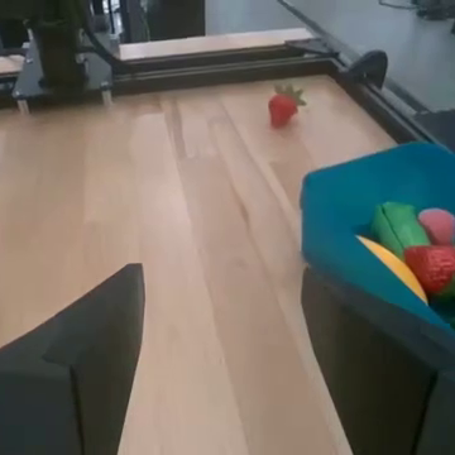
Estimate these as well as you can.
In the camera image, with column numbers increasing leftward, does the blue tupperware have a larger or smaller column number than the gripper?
smaller

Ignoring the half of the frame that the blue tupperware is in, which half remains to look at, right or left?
left

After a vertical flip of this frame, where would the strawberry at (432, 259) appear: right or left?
right

